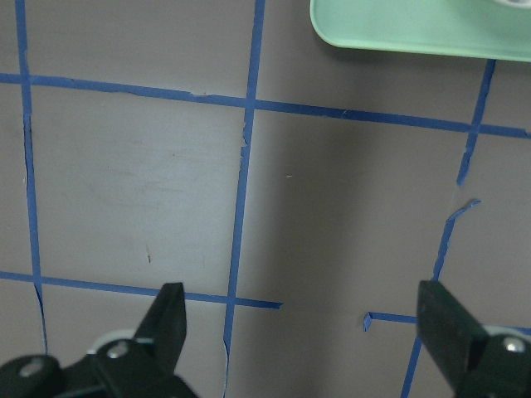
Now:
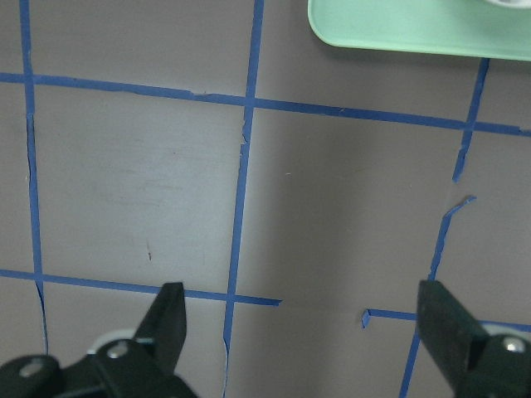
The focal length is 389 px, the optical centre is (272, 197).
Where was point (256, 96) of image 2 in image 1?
[257, 98]
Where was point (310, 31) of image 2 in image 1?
[312, 32]
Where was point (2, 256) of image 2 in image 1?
[1, 258]
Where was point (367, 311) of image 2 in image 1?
[368, 314]
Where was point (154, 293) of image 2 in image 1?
[154, 296]
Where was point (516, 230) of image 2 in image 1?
[520, 234]
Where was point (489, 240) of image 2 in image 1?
[493, 243]
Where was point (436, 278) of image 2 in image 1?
[439, 280]
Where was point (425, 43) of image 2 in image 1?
[430, 44]
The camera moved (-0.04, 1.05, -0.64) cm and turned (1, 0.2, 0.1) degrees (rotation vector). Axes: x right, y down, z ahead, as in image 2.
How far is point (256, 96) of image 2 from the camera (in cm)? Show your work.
Same point in image 1: (257, 98)
Lens distortion: small
Without the rotation = (257, 98) rotated by (-1, -0.2, -0.1) degrees = (256, 105)
Disparity in y = 105 − 96 = 9 px, too small to triangulate
Depth ≈ 41.5 cm
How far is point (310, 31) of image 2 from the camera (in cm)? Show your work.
Same point in image 1: (312, 32)
Lens distortion: small
Without the rotation = (312, 32) rotated by (-1, -0.2, -0.1) degrees = (310, 40)
Disparity in y = 40 − 31 = 9 px, too small to triangulate
Depth ≈ 39.7 cm
